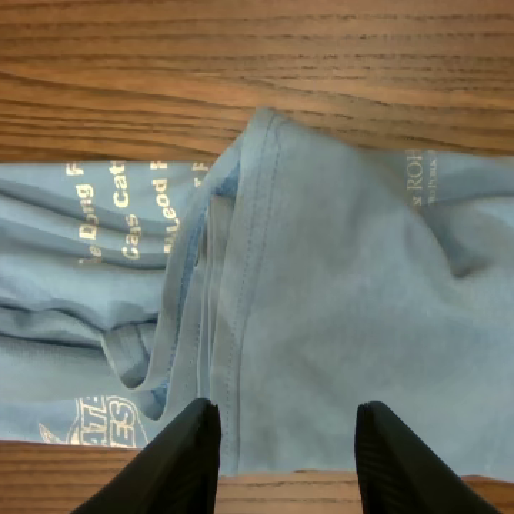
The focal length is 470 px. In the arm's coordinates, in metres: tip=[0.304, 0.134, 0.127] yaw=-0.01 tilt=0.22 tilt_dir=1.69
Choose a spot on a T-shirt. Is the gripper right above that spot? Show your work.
T-shirt: pixel (419, 279)
Spot straight below the gripper: (293, 289)
Gap right in the picture ≈ 0.052 m
Gap up in the picture ≈ 0.006 m
Picture right, in the arm's axes = (cos(yaw), sin(yaw)) = (cos(-0.01), sin(-0.01)) = (1.000, -0.010)
Picture up, in the arm's axes = (-sin(yaw), cos(yaw)) = (0.010, 1.000)
Move = gap right × picture right + gap up × picture up = 0.052 × (1.000, -0.010) + 0.006 × (0.010, 1.000) = (0.052, 0.005) m
Target = tip + move = (0.304, 0.134) + (0.052, 0.005) = (0.356, 0.139) m
Distance to move = √(0.052² + 0.005²) = 0.052 m
Lined up (within 0.02 m)? 0.052 ≥ 0.02, so no
